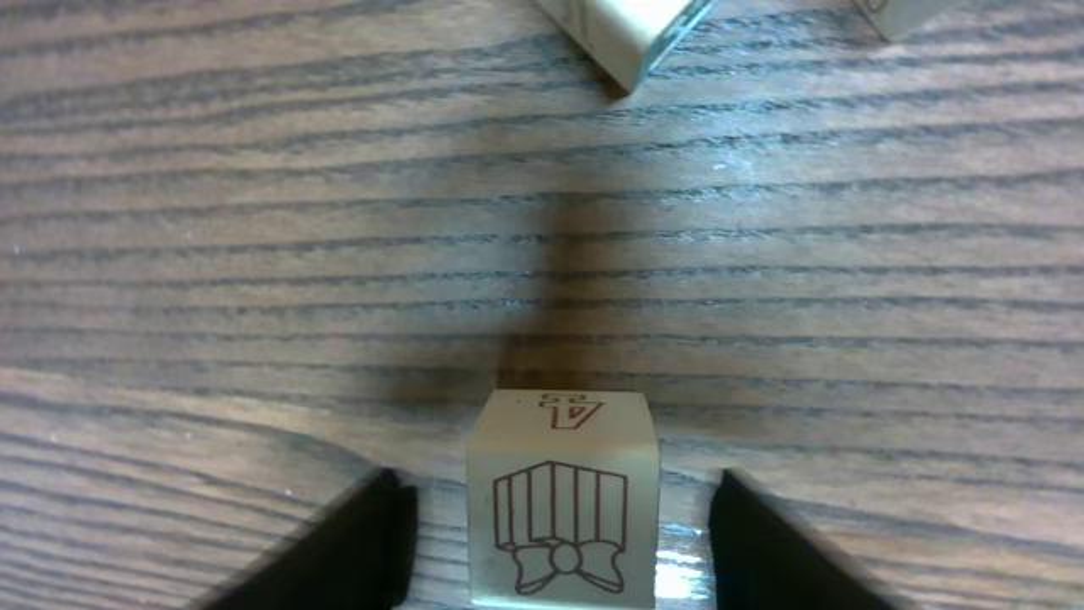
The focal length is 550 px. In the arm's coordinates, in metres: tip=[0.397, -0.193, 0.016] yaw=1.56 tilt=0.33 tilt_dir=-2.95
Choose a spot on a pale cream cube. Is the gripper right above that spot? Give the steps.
Pale cream cube: at (559, 526)
Going straight down, the gripper lands at: (538, 501)
Gap right in the picture ≈ 0.004 m
Gap up in the picture ≈ 0.001 m
Picture right, in the arm's axes = (cos(yaw), sin(yaw)) = (cos(1.56), sin(1.56)) = (0.011, 1.000)
Picture up, in the arm's axes = (-sin(yaw), cos(yaw)) = (-1.000, 0.011)
Move = gap right × picture right + gap up × picture up = 0.004 × (0.011, 1.000) + 0.001 × (-1.000, 0.011) = (-0.001, 0.004) m
Goal = tip + move = (0.397, -0.193) + (-0.001, 0.004) = (0.396, -0.189) m
Length of the move = √((-0.001)² + 0.004²) = 0.004 m
Lined up (within 0.02 m)? 0.004 < 0.02, so yes
